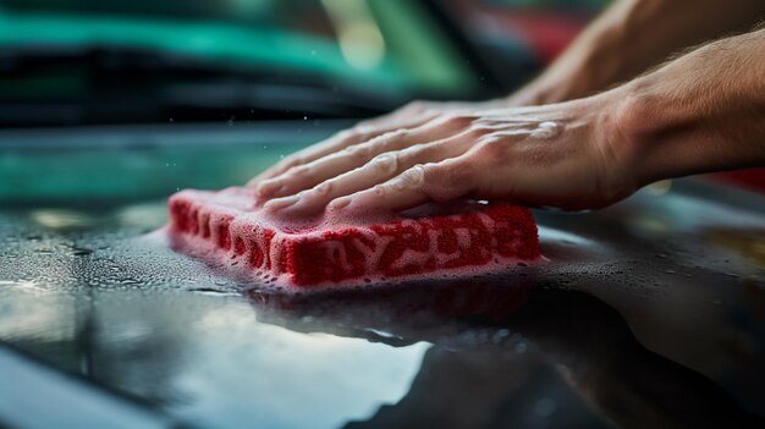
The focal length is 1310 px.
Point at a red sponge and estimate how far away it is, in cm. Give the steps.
Location: (352, 242)
Opposite edges: (169, 231), (535, 246)
Size in the image = √((535 - 169)² + (246 - 231)²) = 366 px
True size ≈ 18.0 cm
Distance from the camera = focal length · true size / size in the image = 1310 · 18.0 / 366 = 64.4 cm
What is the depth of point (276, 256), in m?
0.618
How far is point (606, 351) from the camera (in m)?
0.545
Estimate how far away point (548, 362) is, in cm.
53.0
